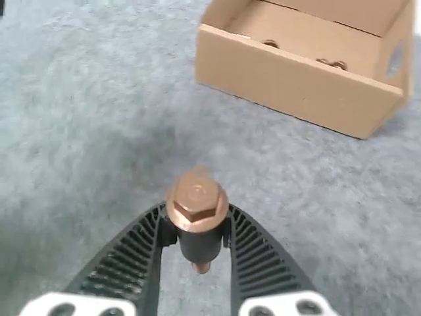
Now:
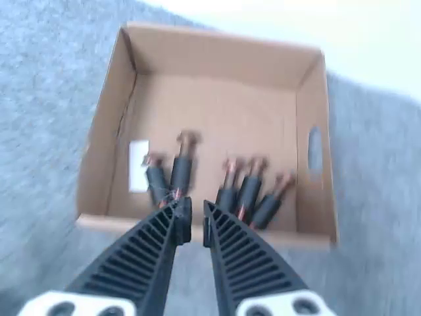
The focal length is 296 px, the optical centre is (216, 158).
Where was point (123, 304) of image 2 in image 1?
on the gripper
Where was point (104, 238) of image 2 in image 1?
[193, 102]
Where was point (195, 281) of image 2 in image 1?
[270, 144]
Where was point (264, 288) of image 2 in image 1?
on the gripper
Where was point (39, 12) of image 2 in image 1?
out of view
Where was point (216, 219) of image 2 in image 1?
on the gripper
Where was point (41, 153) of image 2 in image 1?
[148, 43]
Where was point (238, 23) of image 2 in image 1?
out of view
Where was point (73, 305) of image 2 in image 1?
on the gripper
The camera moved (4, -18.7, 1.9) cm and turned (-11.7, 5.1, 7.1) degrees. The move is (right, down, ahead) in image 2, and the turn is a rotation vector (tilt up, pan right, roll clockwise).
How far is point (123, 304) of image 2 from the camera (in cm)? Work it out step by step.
Match in image 1: it moves with the camera, so can't triangulate
Depth ~ 7.3 cm
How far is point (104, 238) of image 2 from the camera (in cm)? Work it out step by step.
Match in image 1: (193, 102)
Lens distortion: small
Corrected for the turn = (193, 102) rotated by (11.7, -5.1, -7.1) degrees = (153, 40)
Disparity in y = 40 - 238 = -198 px
Pixels from centre = 40 - 158 = -118 px
Depth = (focal length * move down - pixels from centre * move ahead) / disparity = (296 * (-18.7) - (-118) * 1.9) / (-198) = (-5535.2 - (-224.2)) / (-198) = -5311 / (-198) = 26.8 cm
